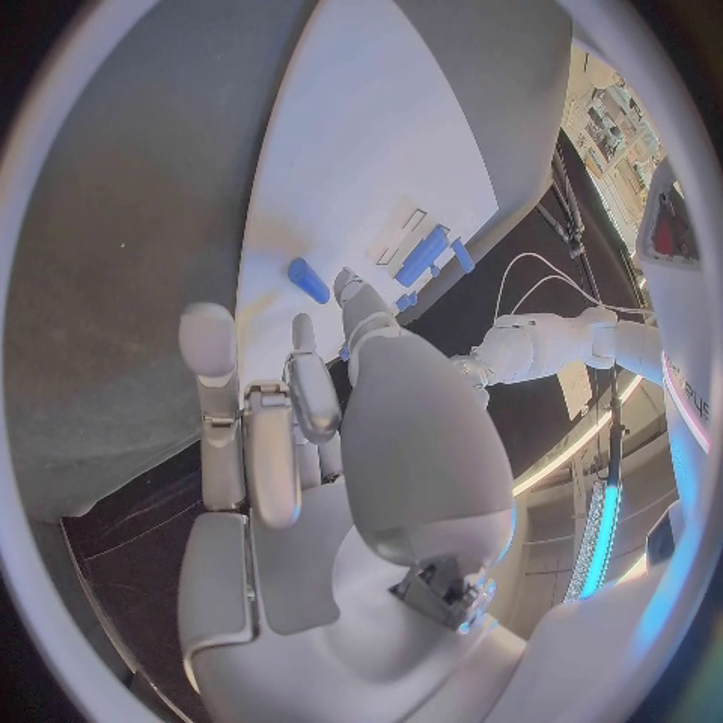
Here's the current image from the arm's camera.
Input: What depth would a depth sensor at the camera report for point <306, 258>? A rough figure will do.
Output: 0.13 m
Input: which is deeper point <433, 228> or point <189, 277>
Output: point <433, 228>
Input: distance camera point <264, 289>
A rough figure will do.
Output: 0.13 m
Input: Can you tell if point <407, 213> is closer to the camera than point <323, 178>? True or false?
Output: false
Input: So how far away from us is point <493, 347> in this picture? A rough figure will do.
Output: 0.33 m
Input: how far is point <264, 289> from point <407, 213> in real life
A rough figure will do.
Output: 0.12 m
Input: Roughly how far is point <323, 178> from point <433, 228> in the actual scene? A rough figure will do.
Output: 0.12 m
